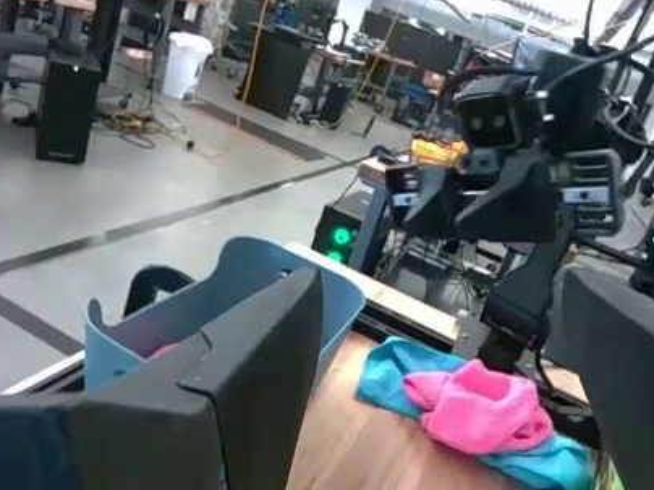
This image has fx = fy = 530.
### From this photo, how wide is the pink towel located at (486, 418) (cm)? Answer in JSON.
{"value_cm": 14.2}

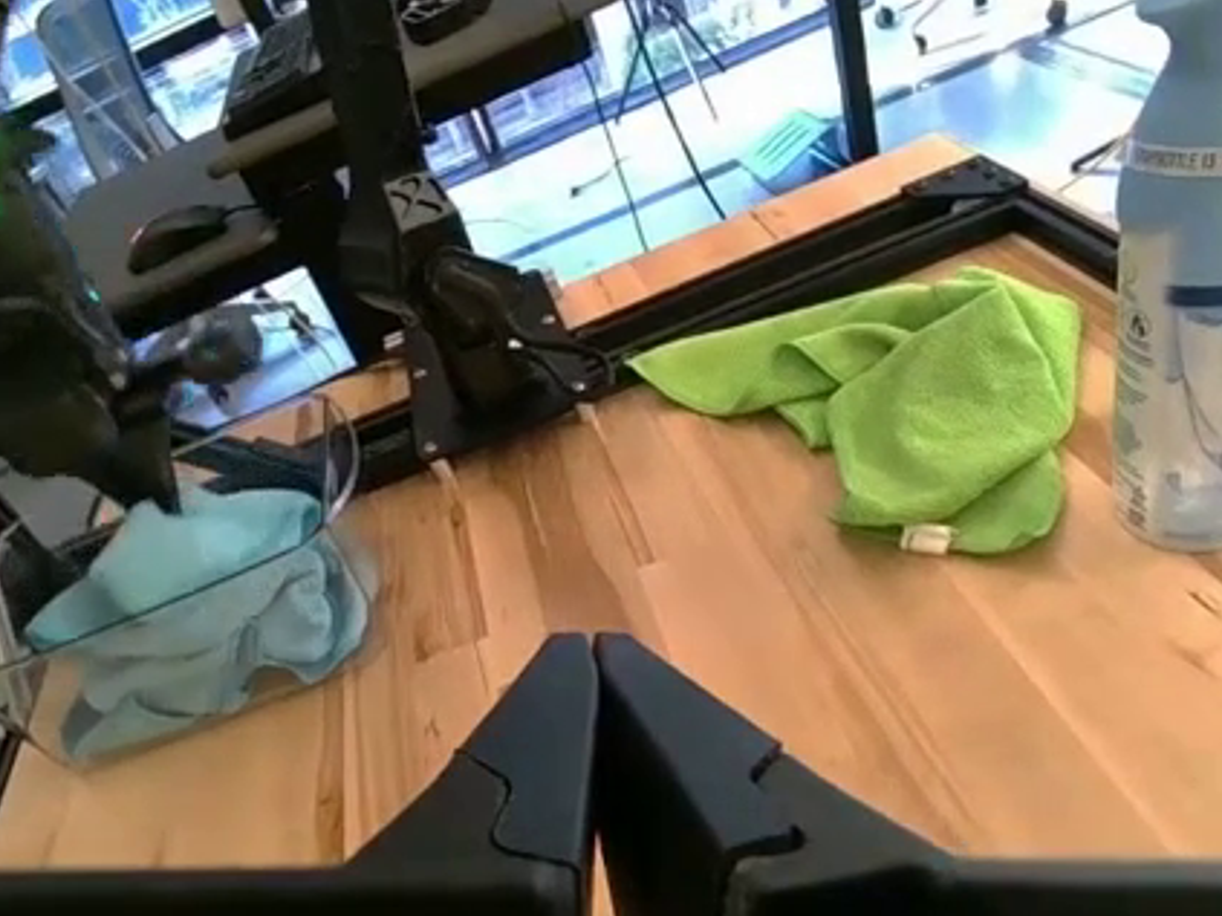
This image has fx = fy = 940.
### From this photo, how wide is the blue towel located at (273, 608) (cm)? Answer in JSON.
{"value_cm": 15.9}

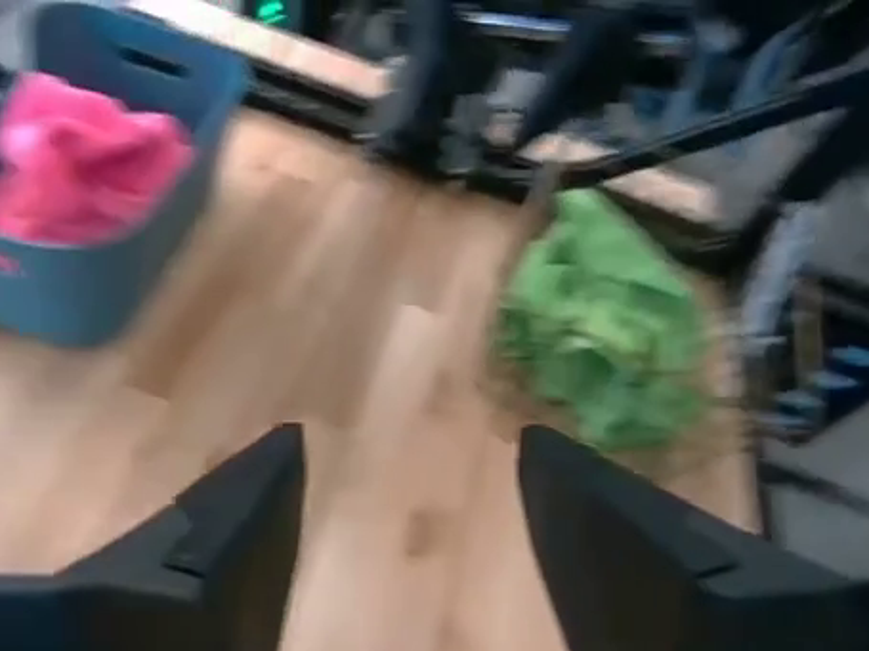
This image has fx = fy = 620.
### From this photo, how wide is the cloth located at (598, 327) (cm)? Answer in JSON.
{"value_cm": 18.9}

